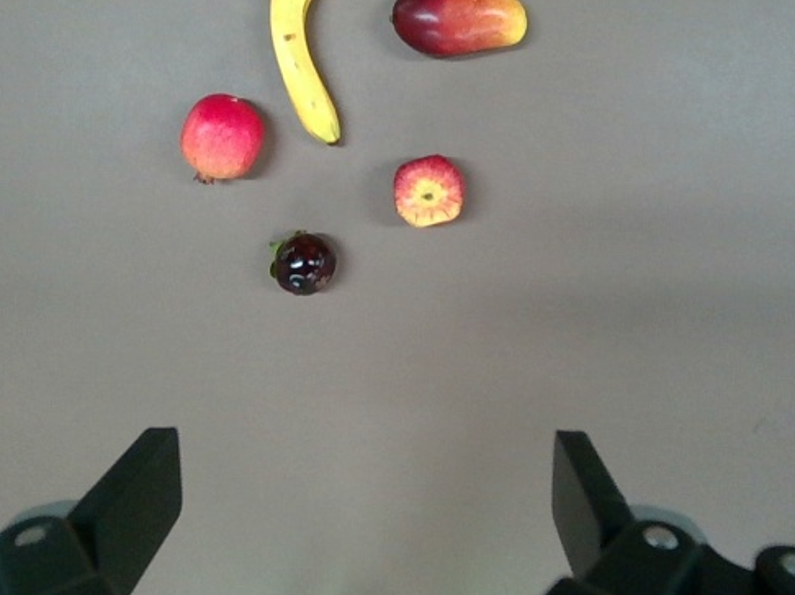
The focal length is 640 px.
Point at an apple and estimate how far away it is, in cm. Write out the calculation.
Location: (429, 192)
Endpoints: (395, 198), (464, 184)
Size in the image = sqrt((464 - 395)**2 + (198 - 184)**2) = 70 px
True size ~ 6.4 cm
Distance from the camera = focal length * true size / size in the image = 640 * 6.4 / 70 = 58.5 cm
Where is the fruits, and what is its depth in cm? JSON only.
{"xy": [305, 265], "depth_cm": 60.9}
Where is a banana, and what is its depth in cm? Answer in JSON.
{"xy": [303, 40], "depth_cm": 59.2}
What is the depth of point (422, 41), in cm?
57.3
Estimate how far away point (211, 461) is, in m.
0.696
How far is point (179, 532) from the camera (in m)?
0.712
